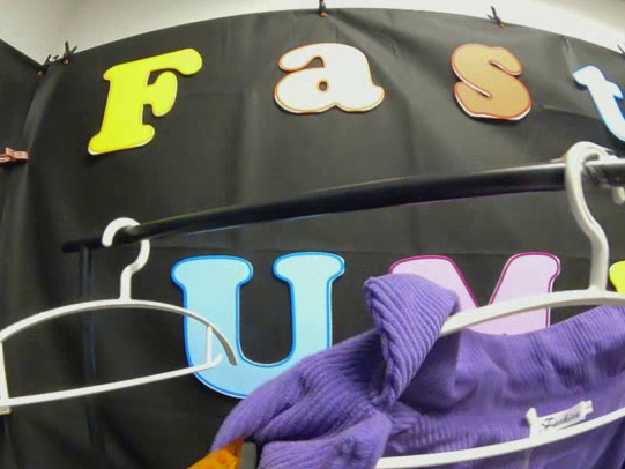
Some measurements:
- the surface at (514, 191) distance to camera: 19 centimeters
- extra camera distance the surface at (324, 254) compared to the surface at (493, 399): 48 centimeters
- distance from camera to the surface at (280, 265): 65 centimeters
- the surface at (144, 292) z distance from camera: 66 centimeters
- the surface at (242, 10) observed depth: 88 centimeters
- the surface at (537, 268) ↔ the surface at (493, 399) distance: 52 centimeters
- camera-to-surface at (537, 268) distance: 59 centimeters
